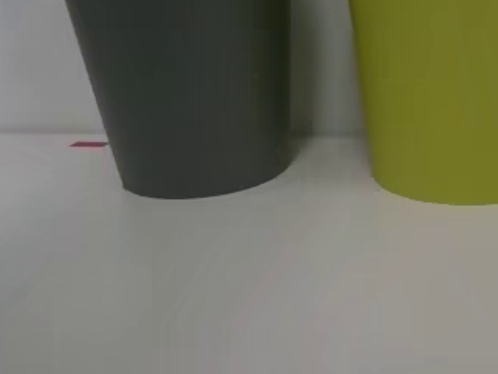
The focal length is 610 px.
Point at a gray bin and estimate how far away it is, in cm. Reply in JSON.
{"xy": [181, 27], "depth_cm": 44.0}
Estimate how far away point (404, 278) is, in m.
0.361
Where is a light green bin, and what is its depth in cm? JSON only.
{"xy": [472, 8], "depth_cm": 38.8}
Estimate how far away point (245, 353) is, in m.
0.305
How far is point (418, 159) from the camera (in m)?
0.454
